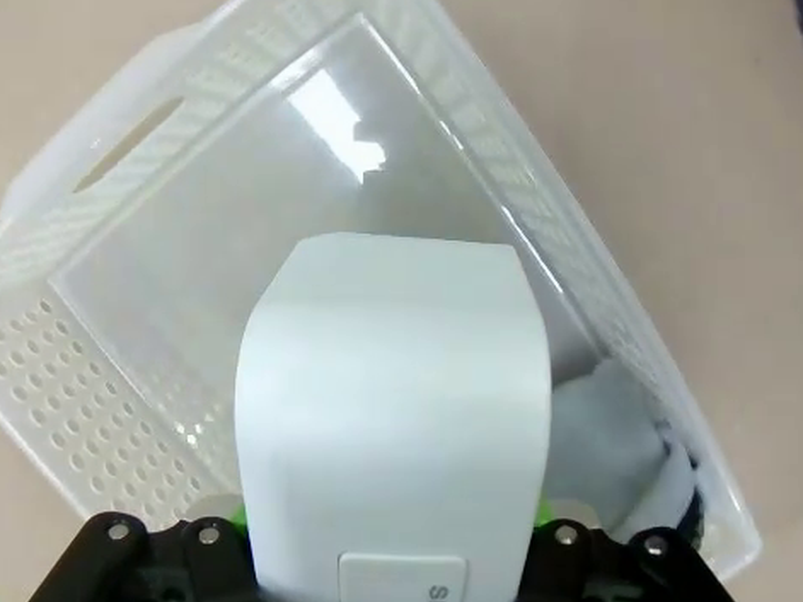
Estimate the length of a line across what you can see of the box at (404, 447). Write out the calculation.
Physical size: about 4.4 cm
Endpoints: (235, 437), (546, 457)
Size in pixels = sqrt((546 - 235)^2 + (457 - 437)^2) = 312 px
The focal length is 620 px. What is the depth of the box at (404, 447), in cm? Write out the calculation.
Depth = focal length * physical size / size in pixels = 620 * 4.4 / 312 = 8.7 cm
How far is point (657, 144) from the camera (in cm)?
22.7
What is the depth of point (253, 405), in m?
0.083
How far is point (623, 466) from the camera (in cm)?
21.2
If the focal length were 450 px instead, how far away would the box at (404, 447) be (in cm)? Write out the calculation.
Depth = focal length * physical size / size in pixels = 450 * 4.4 / 312 = 6.3 cm
